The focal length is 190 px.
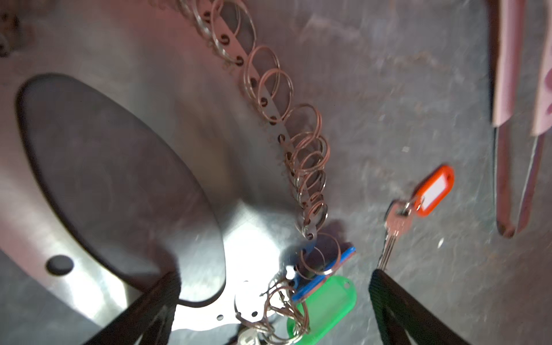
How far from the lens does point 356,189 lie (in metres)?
0.13

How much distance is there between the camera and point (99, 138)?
7.9cm

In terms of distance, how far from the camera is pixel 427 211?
0.501 ft

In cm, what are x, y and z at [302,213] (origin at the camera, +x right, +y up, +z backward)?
(1.7, -2.4, -11.7)

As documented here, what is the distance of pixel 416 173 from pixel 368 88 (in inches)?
2.94

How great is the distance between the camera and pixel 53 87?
0.235 ft

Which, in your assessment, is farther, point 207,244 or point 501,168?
point 501,168

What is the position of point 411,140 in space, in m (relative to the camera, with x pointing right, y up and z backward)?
(0.099, 0.021, -0.139)

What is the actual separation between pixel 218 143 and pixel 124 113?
0.04 metres

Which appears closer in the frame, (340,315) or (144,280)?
(144,280)

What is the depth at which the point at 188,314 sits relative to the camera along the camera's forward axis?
104 millimetres

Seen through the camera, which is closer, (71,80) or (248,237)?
(71,80)

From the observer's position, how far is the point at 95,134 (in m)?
0.08

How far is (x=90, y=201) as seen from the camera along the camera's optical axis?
81 mm

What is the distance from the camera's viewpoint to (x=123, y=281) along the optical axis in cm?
9.0

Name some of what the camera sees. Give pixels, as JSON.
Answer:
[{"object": "keyring", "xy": [269, 98]}]

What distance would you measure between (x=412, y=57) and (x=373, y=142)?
58 millimetres

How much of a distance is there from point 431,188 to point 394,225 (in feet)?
0.13
